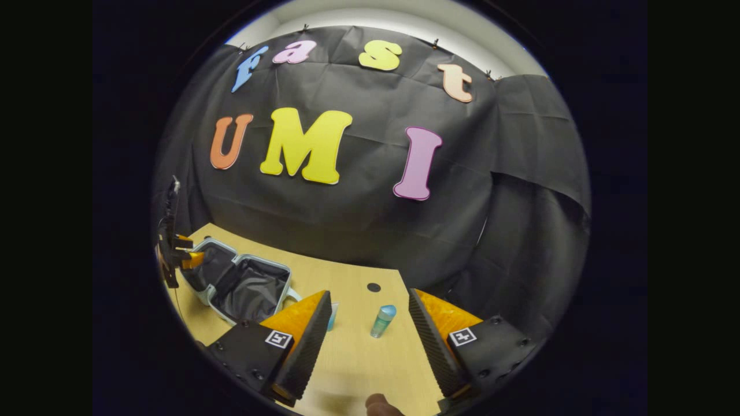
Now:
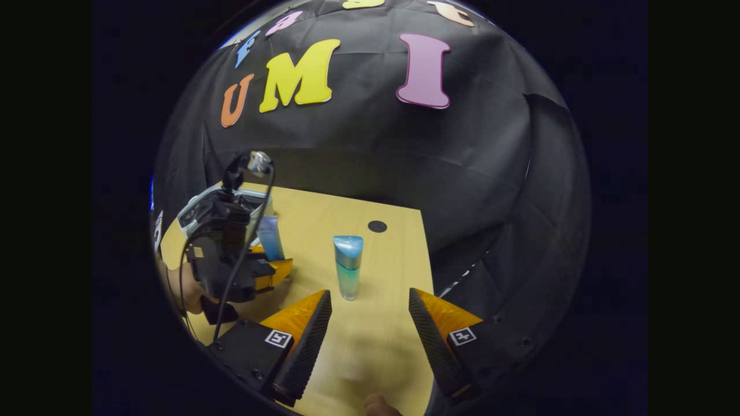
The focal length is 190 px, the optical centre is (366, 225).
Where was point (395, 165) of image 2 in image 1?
[382, 240]
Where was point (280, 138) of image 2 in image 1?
[283, 207]
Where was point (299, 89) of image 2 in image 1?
[307, 163]
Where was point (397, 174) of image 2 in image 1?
[383, 246]
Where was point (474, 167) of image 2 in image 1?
[440, 238]
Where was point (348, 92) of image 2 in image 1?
[354, 181]
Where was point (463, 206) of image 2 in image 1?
[430, 265]
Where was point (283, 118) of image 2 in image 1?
[287, 187]
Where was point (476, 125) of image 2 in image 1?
[446, 205]
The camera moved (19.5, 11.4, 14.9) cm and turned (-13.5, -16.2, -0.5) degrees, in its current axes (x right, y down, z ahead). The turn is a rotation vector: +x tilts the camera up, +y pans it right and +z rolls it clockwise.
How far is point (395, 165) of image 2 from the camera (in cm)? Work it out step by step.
Match in image 1: (382, 240)
Lens distortion: too large to triangulate
Depth ≈ 60.4 cm
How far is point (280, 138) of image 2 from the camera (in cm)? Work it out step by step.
Match in image 1: (283, 207)
Lens distortion: too large to triangulate
Depth ≈ 59.6 cm
